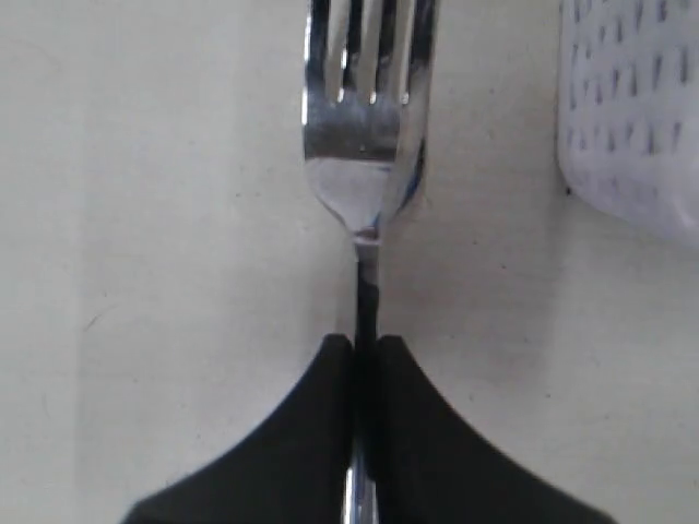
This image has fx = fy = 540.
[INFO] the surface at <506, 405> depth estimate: 5.4 inches
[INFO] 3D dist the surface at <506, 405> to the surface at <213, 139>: 3.9 inches
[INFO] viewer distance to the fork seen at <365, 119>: 4.5 inches
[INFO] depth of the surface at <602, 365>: 5.3 inches
